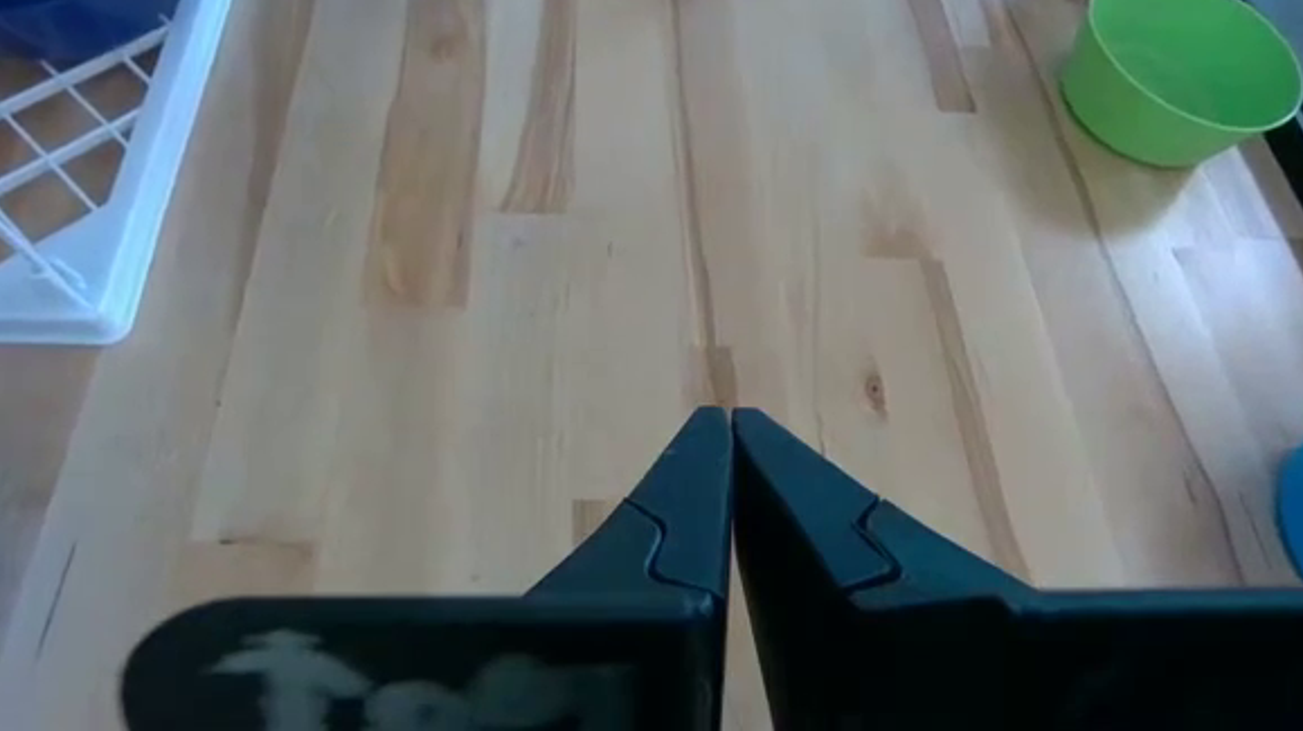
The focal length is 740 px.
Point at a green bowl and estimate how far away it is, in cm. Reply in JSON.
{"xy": [1182, 79], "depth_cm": 42.8}
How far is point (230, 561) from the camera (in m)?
0.246
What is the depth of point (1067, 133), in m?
0.405
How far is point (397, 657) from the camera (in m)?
0.034
